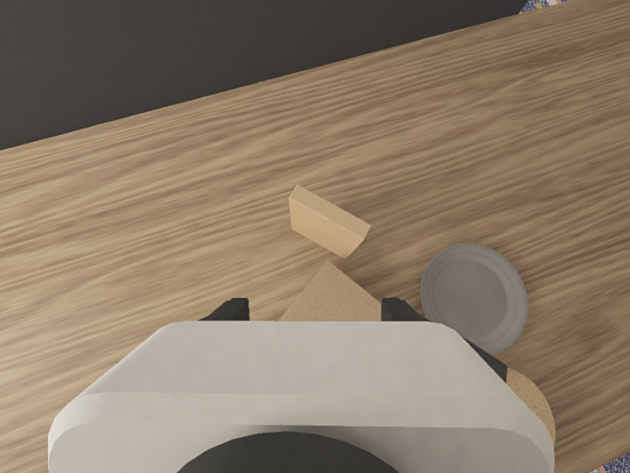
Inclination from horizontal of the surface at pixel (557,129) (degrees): 0°
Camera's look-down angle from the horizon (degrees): 76°
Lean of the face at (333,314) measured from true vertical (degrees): 90°
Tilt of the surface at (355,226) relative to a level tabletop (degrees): 0°
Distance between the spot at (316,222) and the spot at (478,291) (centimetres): 30 cm
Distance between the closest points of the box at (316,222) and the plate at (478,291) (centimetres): 12 cm
